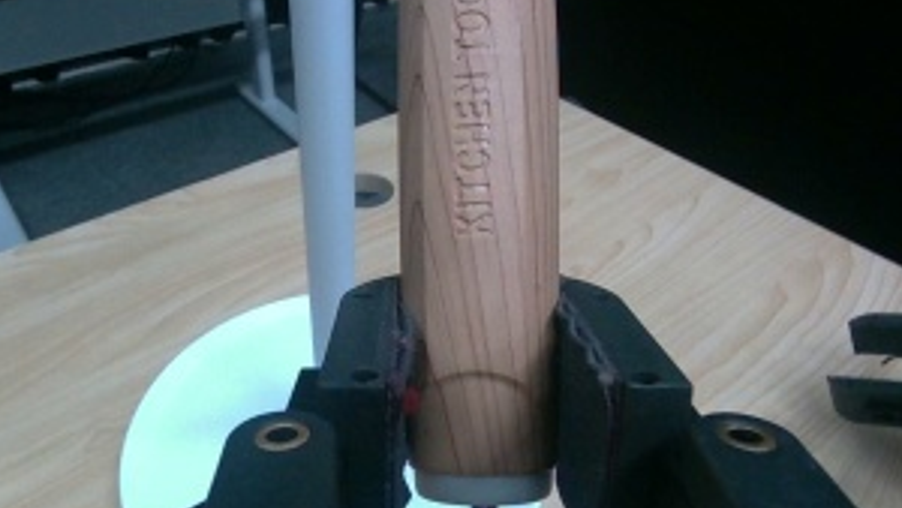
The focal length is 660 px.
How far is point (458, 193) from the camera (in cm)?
9.6
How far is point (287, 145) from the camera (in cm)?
165.9
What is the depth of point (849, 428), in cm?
35.7
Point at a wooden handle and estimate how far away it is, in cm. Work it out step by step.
Location: (479, 4)
Endpoints: (401, 228), (554, 228)
Apparent size = 554 − 401 = 153 px
Physical size ≈ 2.3 cm
Distance = focal length × physical size / apparent size = 660 × 2.3 / 153 = 9.9 cm
